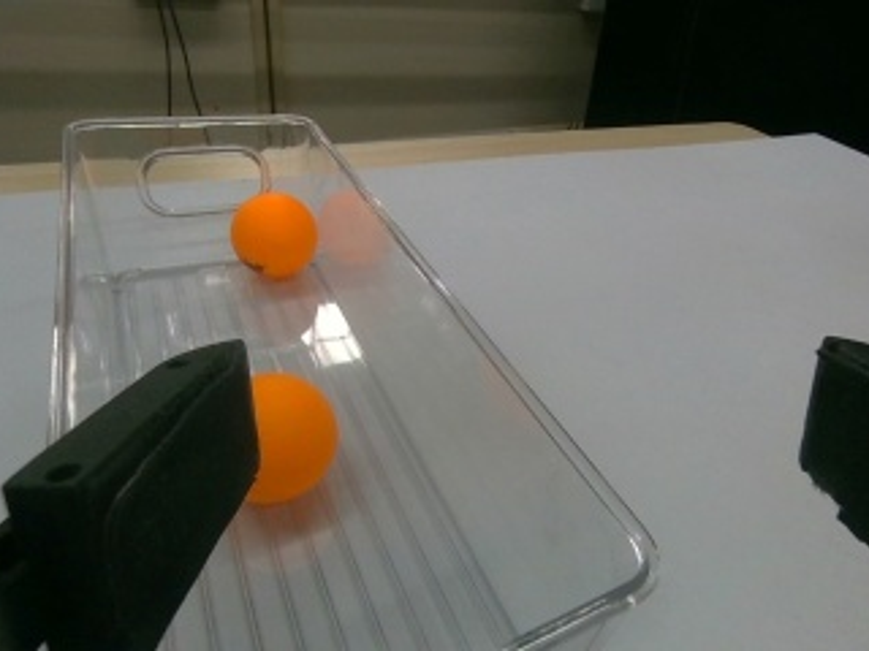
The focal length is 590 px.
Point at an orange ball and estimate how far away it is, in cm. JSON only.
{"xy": [272, 226], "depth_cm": 27.0}
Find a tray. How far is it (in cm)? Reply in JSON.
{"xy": [463, 543], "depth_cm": 19.1}
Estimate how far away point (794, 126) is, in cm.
112.1
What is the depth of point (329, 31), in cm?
140.1
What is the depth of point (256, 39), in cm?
133.6
